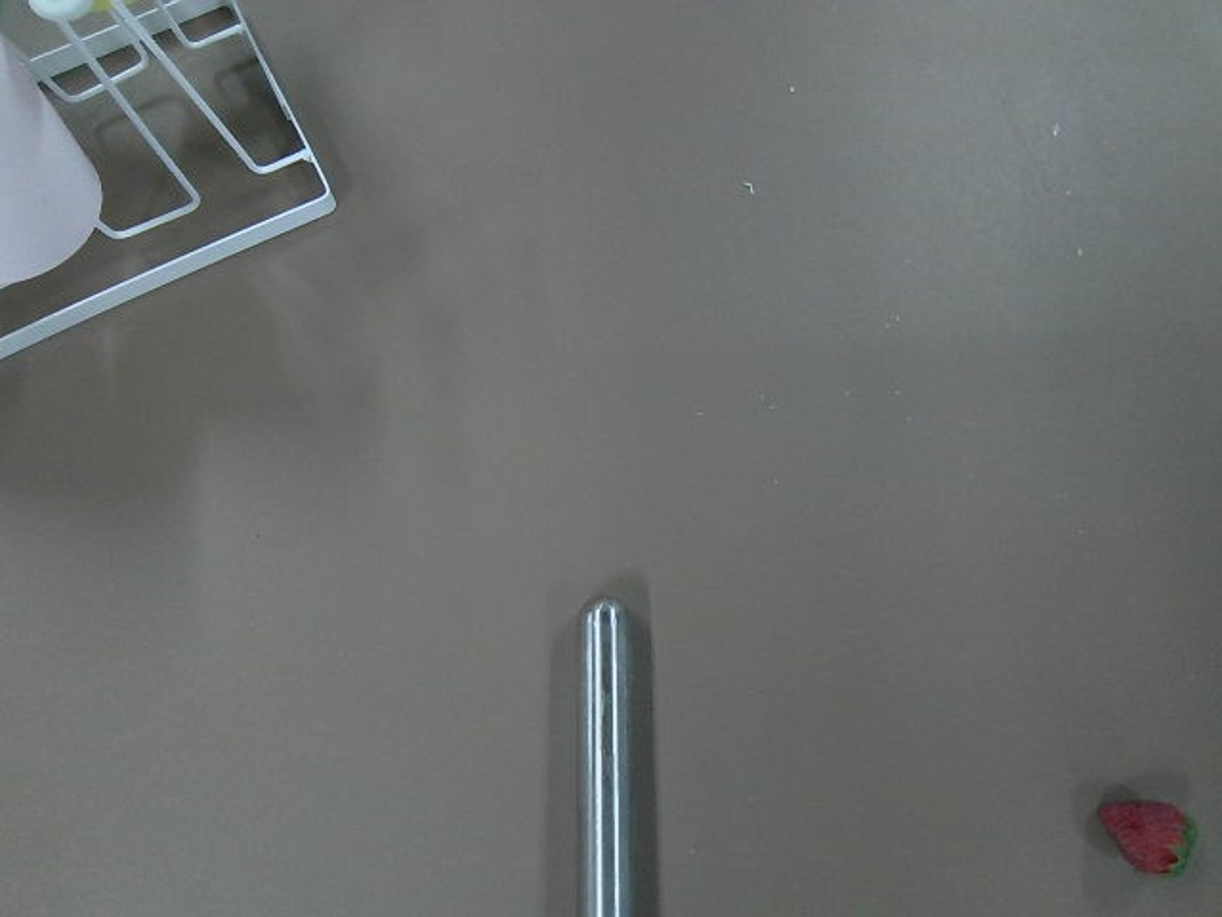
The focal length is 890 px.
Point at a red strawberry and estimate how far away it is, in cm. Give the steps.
Location: (1152, 831)
Edges: (1146, 801), (1146, 872)
Span in pixels = 872 - 801 = 71 px
Real span ≈ 2.9 cm
Distance from the camera = focal length · real span / span in pixels = 890 · 2.9 / 71 = 36.4 cm
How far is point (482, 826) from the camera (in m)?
0.386
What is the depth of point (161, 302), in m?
0.423
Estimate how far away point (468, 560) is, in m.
0.409
